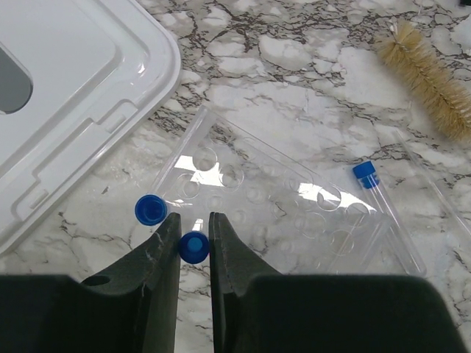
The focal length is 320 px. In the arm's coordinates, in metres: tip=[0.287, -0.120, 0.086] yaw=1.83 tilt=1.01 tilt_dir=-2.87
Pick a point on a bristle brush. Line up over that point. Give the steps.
Bristle brush: pixel (458, 115)
Where the gripper would land: (203, 221)
Offset right in the image: about 0.169 m
Offset up in the image: about 0.068 m
Image right, in the arm's axes = (cos(yaw), sin(yaw)) = (cos(1.83), sin(1.83)) = (-0.256, 0.967)
Image up, in the arm's axes = (-sin(yaw), cos(yaw)) = (-0.967, -0.256)
Move = offset right * image right + offset up * image up = 0.169 * (-0.256, 0.967) + 0.068 * (-0.967, -0.256) = (-0.109, 0.146) m
Target = tip + move = (0.287, -0.120) + (-0.109, 0.146) = (0.178, 0.026) m
Distance to move = sqrt((-0.109)^2 + 0.146^2) = 0.182 m
Lined up before moving (within 0.02 m)? 0.182 >= 0.02, so no
